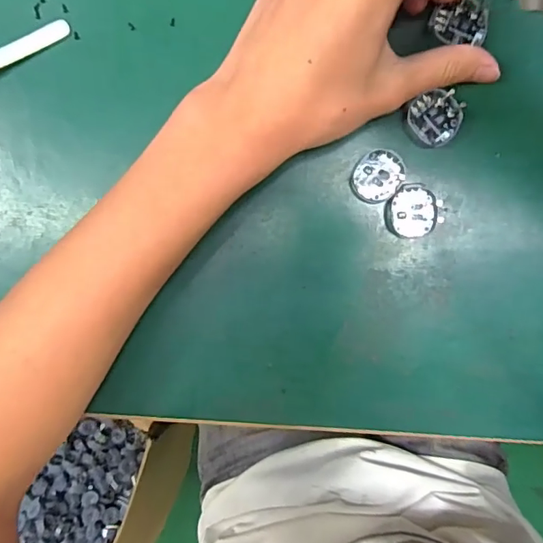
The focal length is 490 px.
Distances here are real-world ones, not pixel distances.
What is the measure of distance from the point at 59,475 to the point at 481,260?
2.690 ft

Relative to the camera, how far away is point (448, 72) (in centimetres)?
23.7

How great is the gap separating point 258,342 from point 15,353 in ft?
0.407

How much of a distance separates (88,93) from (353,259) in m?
0.175

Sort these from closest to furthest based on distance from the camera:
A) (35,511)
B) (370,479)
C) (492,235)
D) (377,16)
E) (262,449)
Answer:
1. (377,16)
2. (492,235)
3. (370,479)
4. (262,449)
5. (35,511)

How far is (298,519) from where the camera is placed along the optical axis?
42.5 centimetres

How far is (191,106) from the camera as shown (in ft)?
0.742

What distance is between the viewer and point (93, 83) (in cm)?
27.1

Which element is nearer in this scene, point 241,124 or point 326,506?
point 241,124

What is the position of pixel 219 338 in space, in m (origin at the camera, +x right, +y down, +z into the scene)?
(-0.030, 0.038, 0.280)

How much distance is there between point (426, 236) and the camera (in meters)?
0.263

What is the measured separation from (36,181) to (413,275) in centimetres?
22.0

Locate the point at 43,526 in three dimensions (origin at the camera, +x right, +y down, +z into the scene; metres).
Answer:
(-0.375, 0.420, 0.801)

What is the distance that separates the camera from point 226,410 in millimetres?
280

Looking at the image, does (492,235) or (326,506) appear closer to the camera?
(492,235)

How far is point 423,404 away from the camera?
0.274m

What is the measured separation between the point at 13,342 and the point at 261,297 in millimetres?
127

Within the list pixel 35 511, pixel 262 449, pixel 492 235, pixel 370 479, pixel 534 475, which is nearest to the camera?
pixel 492 235

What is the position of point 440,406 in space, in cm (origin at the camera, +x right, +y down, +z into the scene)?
(9.5, 7.6, 27.3)

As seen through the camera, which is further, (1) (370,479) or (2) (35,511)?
(2) (35,511)

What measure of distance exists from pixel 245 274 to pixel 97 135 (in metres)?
0.115

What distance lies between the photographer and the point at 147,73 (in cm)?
26.9

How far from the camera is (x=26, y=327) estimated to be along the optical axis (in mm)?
229
